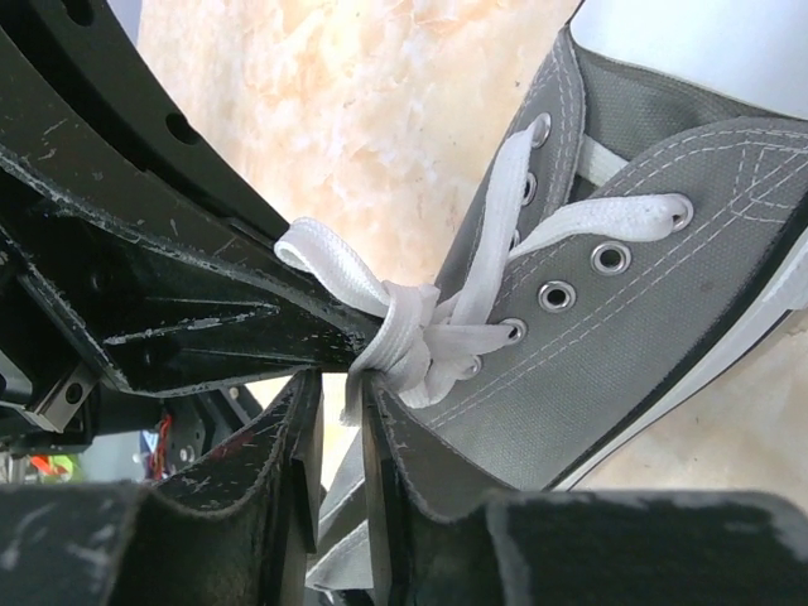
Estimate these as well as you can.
how far forward along the gripper's axis is the shoe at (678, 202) relative to the finger tips
Use centimetres. Number only.
=> 1.5
Relative to my fingertips, how far to the side is the shoe (centimetres)? Number only. Use signs: + is right.
=> 7.7
